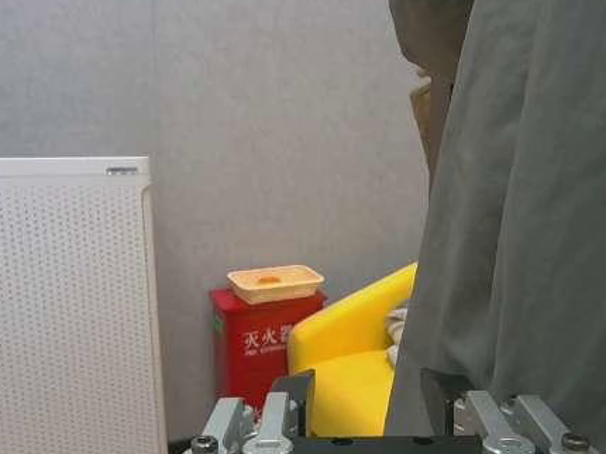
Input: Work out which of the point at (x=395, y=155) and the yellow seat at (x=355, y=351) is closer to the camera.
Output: Going with the yellow seat at (x=355, y=351).
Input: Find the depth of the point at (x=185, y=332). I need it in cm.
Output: 182.3 cm, roughly.
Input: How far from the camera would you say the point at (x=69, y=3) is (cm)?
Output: Looks like 155.4 cm.
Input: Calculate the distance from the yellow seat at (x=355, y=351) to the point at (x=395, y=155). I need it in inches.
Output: The distance is about 32.9 in.
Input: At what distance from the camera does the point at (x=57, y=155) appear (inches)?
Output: That's 62.2 in.
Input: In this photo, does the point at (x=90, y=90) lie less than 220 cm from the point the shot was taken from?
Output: Yes.
